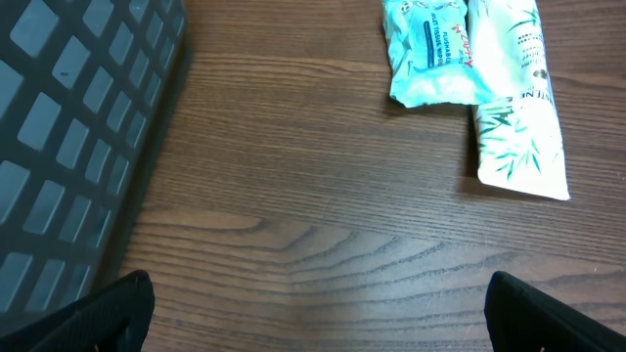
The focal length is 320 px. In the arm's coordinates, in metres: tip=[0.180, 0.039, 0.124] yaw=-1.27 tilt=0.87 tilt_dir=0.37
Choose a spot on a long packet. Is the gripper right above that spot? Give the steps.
Long packet: pixel (518, 130)
Going straight down, the gripper lands at: (328, 304)
Gap right in the picture ≈ 0.137 m
Gap up in the picture ≈ 0.115 m
Picture right, in the arm's axes = (cos(yaw), sin(yaw)) = (cos(-1.27), sin(-1.27)) = (0.296, -0.955)
Picture up, in the arm's axes = (-sin(yaw), cos(yaw)) = (0.955, 0.296)
Move = gap right * picture right + gap up * picture up = 0.137 * (0.296, -0.955) + 0.115 * (0.955, 0.296) = (0.150, -0.097) m
Target = tip + move = (0.180, 0.039) + (0.150, -0.097) = (0.330, -0.058) m
Distance to move = sqrt(0.150^2 + (-0.097)^2) = 0.179 m
Lined up (within 0.02 m)? 0.179 >= 0.02, so no
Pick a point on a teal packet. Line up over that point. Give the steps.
Teal packet: pixel (435, 74)
Going straight down, the gripper lands at: (328, 304)
Gap right in the picture ≈ 0.085 m
Gap up in the picture ≈ 0.164 m
Picture right, in the arm's axes = (cos(yaw), sin(yaw)) = (cos(-1.27), sin(-1.27)) = (0.296, -0.955)
Picture up, in the arm's axes = (-sin(yaw), cos(yaw)) = (0.955, 0.296)
Move = gap right * picture right + gap up * picture up = 0.085 * (0.296, -0.955) + 0.164 * (0.955, 0.296) = (0.182, -0.033) m
Target = tip + move = (0.180, 0.039) + (0.182, -0.033) = (0.362, 0.006) m
Distance to move = sqrt(0.182^2 + (-0.033)^2) = 0.185 m
Already lined up (within 0.02 m)? 0.185 >= 0.02, so no
